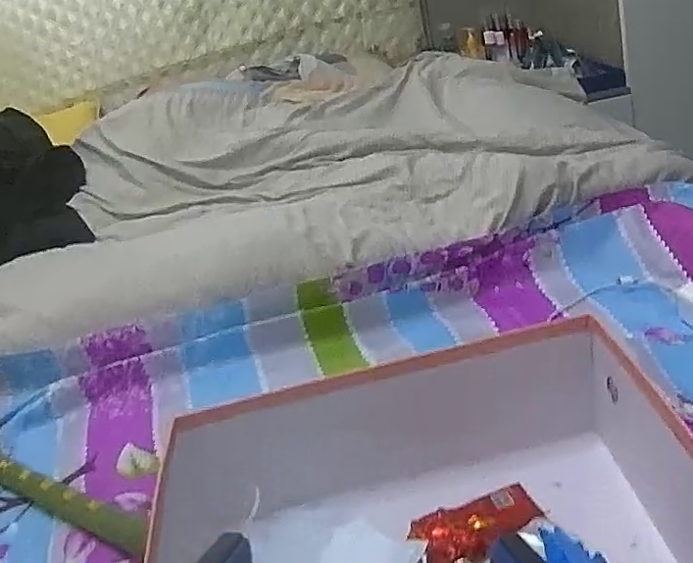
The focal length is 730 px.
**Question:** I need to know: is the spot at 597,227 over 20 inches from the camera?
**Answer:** Yep

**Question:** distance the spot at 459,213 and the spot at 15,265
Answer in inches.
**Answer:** 25.5 inches

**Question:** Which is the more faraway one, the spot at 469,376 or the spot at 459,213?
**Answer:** The spot at 459,213

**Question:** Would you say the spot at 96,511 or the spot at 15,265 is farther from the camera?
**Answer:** The spot at 15,265

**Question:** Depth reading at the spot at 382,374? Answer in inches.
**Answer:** 20.9 inches

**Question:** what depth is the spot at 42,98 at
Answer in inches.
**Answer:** 73.4 inches

